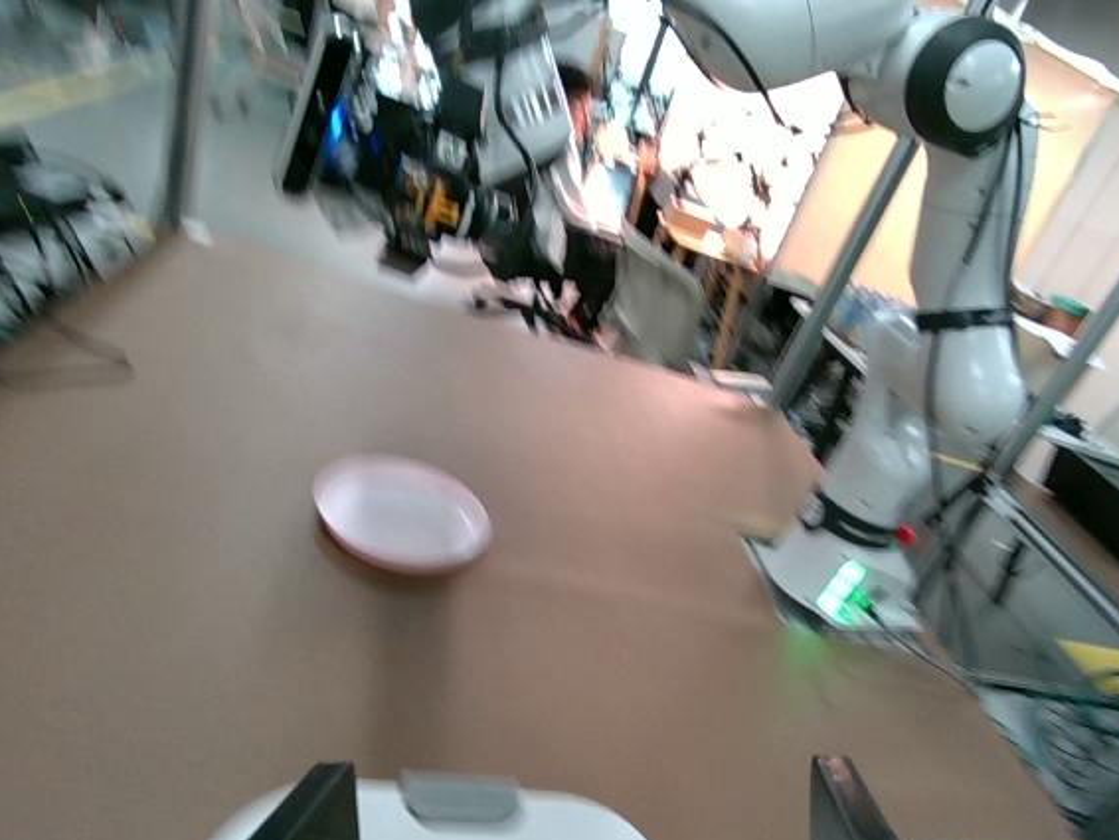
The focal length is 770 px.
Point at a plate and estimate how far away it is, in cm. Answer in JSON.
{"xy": [396, 512], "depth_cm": 87.2}
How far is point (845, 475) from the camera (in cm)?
98.0
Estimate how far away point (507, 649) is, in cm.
75.9
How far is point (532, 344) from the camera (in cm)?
151.4
